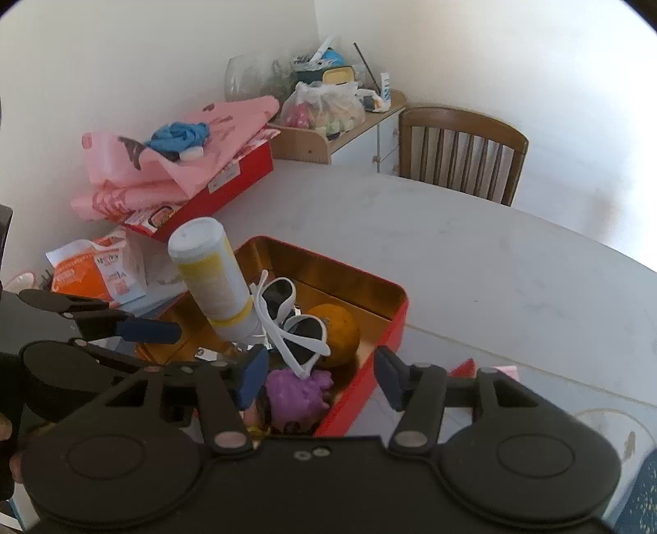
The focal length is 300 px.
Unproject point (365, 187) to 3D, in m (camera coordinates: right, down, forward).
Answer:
(0.077, -0.163, 0.515)

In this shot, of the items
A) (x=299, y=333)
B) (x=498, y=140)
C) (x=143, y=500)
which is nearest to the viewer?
(x=143, y=500)

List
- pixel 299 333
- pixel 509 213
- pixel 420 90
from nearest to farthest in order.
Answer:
pixel 299 333
pixel 509 213
pixel 420 90

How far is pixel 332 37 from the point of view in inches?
33.51

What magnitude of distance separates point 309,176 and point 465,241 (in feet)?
1.049

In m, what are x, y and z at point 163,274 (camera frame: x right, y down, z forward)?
(-0.226, -0.009, 0.398)

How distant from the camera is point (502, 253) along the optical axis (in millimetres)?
364

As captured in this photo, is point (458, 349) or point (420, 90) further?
point (420, 90)

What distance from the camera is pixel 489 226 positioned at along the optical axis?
0.409 m

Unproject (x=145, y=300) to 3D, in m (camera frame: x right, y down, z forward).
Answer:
(-0.236, 0.026, 0.363)

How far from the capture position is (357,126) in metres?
0.708

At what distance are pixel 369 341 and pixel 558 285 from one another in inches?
10.64

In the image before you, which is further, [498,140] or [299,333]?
[498,140]

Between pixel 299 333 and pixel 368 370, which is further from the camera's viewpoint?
pixel 299 333

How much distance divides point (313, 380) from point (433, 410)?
163 mm

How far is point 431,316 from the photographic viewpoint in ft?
1.008

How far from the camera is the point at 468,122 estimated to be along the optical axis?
2.722 ft

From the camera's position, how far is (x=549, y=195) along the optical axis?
86.8cm

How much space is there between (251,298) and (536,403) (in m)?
0.232

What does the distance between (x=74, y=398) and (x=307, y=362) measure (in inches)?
6.15

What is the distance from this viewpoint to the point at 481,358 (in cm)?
26.3

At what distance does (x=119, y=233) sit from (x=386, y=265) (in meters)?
0.355

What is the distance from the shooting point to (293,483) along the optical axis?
0.045 m
